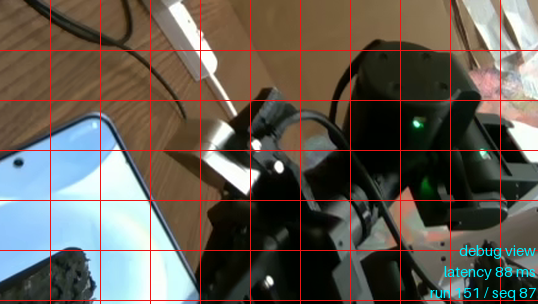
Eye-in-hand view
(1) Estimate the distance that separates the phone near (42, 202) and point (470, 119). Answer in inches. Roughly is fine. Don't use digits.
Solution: Nine inches.
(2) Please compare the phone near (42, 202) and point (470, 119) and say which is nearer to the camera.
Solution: The phone near (42, 202).
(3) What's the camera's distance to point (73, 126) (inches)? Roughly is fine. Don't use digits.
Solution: Six inches.
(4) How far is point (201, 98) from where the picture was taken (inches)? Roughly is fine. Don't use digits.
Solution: Twenty-one inches.
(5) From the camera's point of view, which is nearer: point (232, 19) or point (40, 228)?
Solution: Point (40, 228).
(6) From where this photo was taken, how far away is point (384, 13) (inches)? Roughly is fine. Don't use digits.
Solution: Thirty-four inches.
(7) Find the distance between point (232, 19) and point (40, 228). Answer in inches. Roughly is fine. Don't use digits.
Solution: Twenty-nine inches.
